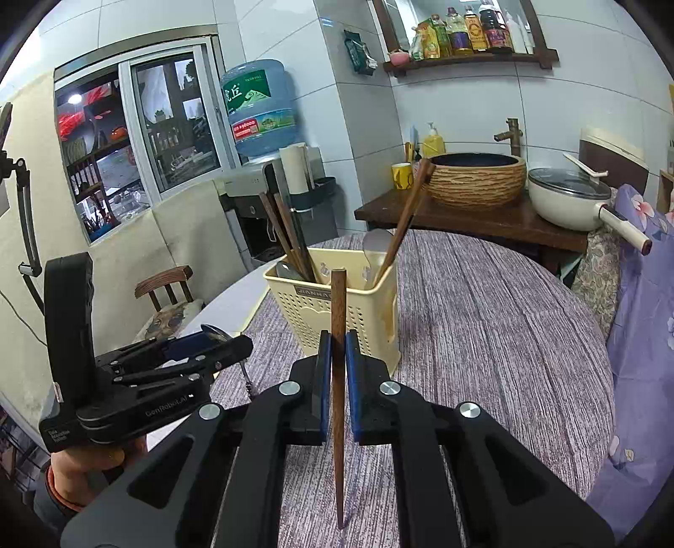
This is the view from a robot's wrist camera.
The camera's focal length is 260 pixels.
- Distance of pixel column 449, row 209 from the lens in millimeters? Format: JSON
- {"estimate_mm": 750}
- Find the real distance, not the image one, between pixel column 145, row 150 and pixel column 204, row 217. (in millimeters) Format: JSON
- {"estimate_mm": 405}
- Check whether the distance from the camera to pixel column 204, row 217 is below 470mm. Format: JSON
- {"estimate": false}
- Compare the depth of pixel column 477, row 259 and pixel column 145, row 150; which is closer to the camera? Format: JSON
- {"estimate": "pixel column 477, row 259"}
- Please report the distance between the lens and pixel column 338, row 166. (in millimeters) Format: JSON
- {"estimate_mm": 948}
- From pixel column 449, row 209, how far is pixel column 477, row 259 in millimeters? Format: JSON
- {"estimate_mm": 316}
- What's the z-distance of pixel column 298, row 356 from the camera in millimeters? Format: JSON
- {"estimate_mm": 378}
